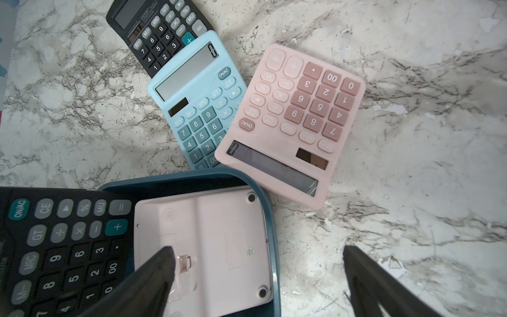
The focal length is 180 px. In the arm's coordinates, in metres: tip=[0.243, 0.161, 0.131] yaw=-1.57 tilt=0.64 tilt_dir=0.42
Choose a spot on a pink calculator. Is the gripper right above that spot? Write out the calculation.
Pink calculator: at (284, 141)
Where the gripper would land: (276, 227)
Gap right in the picture ≈ 0.004 m
Gap up in the picture ≈ 0.077 m
Picture right, in the arm's axes = (cos(yaw), sin(yaw)) = (cos(-1.57), sin(-1.57)) = (0.001, -1.000)
Picture up, in the arm's axes = (-sin(yaw), cos(yaw)) = (1.000, 0.001)
Move = gap right × picture right + gap up × picture up = 0.004 × (0.001, -1.000) + 0.077 × (1.000, 0.001) = (0.077, -0.004) m
Target = tip + move = (0.243, 0.161) + (0.077, -0.004) = (0.320, 0.157) m
Distance to move = √(0.077² + (-0.004)²) = 0.077 m
Lined up (within 0.02 m)? 0.077 ≥ 0.02, so no
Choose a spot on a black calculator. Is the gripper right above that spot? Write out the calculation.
Black calculator: at (157, 25)
Where the gripper would land: (276, 227)
Gap right in the picture ≈ -0.177 m
Gap up in the picture ≈ 0.243 m
Picture right, in the arm's axes = (cos(yaw), sin(yaw)) = (cos(-1.57), sin(-1.57)) = (0.001, -1.000)
Picture up, in the arm's axes = (-sin(yaw), cos(yaw)) = (1.000, 0.001)
Move = gap right × picture right + gap up × picture up = -0.177 × (0.001, -1.000) + 0.243 × (1.000, 0.001) = (0.243, 0.177) m
Target = tip + move = (0.243, 0.161) + (0.243, 0.177) = (0.486, 0.338) m
Distance to move = √(0.243² + 0.177²) = 0.301 m
Lined up (within 0.02 m)? 0.301 ≥ 0.02, so no
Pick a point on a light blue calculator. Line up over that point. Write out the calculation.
Light blue calculator: at (198, 87)
Where the gripper would land: (276, 227)
Gap right in the picture ≈ -0.103 m
Gap up in the picture ≈ 0.145 m
Picture right, in the arm's axes = (cos(yaw), sin(yaw)) = (cos(-1.57), sin(-1.57)) = (0.001, -1.000)
Picture up, in the arm's axes = (-sin(yaw), cos(yaw)) = (1.000, 0.001)
Move = gap right × picture right + gap up × picture up = -0.103 × (0.001, -1.000) + 0.145 × (1.000, 0.001) = (0.145, 0.103) m
Target = tip + move = (0.243, 0.161) + (0.145, 0.103) = (0.388, 0.264) m
Distance to move = √(0.145² + 0.103²) = 0.178 m
Lined up to begin with (within 0.02 m)? 0.178 ≥ 0.02, so no
